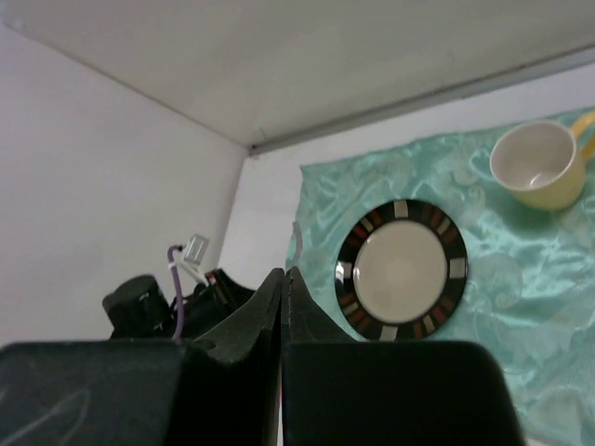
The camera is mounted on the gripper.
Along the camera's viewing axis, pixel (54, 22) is 66.5 centimeters out.
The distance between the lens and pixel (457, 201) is 52.5 centimeters.
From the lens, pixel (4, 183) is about 68.2 centimeters away.
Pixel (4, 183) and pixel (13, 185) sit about 1.4 centimeters from each other.
